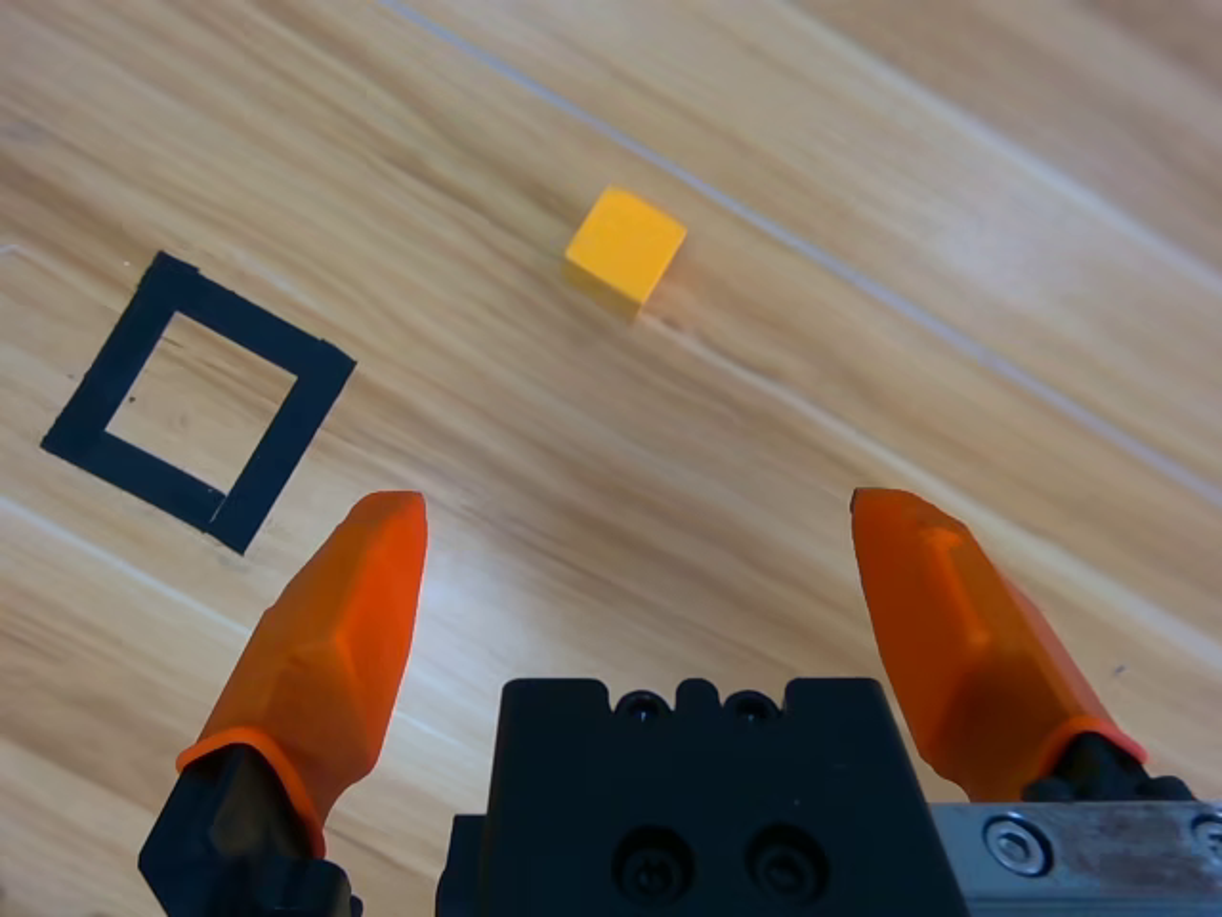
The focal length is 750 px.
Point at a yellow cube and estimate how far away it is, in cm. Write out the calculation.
Pixel: (625, 243)
Opposite edges: (594, 295), (650, 204)
Apparent size = √((650 − 594)² + (295 − 204)²) = 107 px
Physical size ≈ 4.5 cm
Depth = focal length × physical size / apparent size = 750 × 4.5 / 107 = 31.5 cm
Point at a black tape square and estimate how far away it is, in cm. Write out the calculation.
Pixel: (172, 287)
Opposite edges: (102, 349), (299, 459)
Apparent size = √((299 − 102)² + (459 − 349)²) = 226 px
Physical size ≈ 10.1 cm
Depth = focal length × physical size / apparent size = 750 × 10.1 / 226 = 33.5 cm
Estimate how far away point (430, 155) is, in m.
0.349
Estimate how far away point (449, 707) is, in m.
0.344
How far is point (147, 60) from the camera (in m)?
0.339
